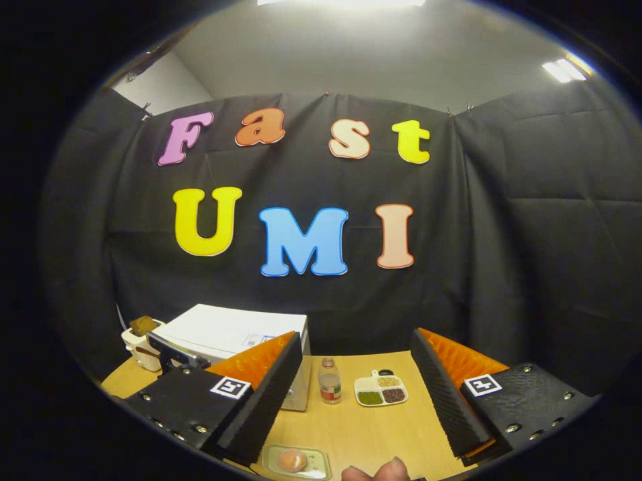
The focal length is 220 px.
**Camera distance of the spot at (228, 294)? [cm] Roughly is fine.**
~78 centimetres

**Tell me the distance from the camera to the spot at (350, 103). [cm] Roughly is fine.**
~87 centimetres

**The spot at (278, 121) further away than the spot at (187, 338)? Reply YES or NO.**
YES

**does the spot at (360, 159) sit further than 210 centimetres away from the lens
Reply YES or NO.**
NO

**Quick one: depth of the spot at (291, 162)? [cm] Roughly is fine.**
~83 centimetres

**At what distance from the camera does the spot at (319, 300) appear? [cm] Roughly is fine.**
~80 centimetres

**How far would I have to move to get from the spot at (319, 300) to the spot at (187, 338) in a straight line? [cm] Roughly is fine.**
~52 centimetres

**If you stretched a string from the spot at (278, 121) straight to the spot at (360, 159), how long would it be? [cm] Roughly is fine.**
~43 centimetres

